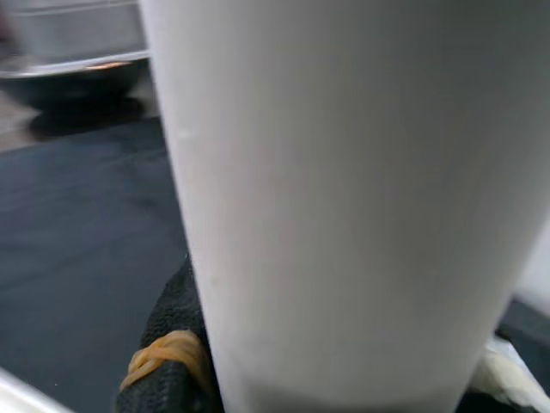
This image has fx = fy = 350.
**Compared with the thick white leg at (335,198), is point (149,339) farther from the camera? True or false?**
True.

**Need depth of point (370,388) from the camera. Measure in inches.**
Estimated at 2.5 in.

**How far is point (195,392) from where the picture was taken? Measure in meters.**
Its depth is about 0.064 m.

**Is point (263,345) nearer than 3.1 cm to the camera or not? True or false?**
False.

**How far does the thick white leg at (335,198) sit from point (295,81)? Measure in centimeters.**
Somewhere around 1.6 cm.

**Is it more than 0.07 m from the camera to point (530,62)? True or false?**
False.

